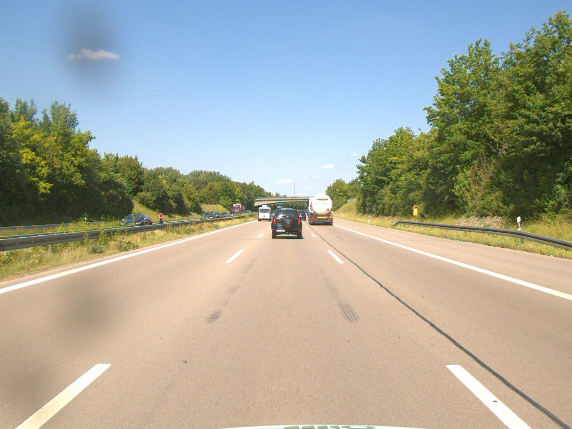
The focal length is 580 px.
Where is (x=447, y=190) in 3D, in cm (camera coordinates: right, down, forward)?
(1461, -208, 5181)

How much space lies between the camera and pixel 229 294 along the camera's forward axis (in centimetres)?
1091

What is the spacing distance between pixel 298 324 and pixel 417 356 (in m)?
2.16

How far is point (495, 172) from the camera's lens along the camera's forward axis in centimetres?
4141

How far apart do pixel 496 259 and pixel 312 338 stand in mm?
13343

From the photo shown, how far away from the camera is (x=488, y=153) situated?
47.4 metres

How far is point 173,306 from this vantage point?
9524 mm

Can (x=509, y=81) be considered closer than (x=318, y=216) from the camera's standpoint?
Yes

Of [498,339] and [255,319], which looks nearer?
[498,339]

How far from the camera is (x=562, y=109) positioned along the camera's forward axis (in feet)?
96.0

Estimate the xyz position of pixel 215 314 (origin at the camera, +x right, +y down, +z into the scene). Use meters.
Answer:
(-1.06, 1.44, 8.69)

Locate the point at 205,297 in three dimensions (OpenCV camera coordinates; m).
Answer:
(-1.45, 1.42, 10.40)

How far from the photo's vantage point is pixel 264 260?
1827 centimetres

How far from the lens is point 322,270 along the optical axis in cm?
1536

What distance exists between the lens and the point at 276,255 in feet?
66.4

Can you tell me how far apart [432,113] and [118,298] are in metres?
45.3

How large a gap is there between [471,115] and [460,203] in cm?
775

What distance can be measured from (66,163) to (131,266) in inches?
2469

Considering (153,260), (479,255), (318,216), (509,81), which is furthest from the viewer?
(318,216)

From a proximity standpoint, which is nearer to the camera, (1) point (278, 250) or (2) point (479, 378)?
(2) point (479, 378)

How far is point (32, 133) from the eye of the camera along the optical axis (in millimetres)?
70240

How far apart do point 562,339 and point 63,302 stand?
25.6ft

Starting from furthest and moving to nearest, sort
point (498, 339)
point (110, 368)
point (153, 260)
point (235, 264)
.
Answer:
point (153, 260) > point (235, 264) > point (498, 339) > point (110, 368)
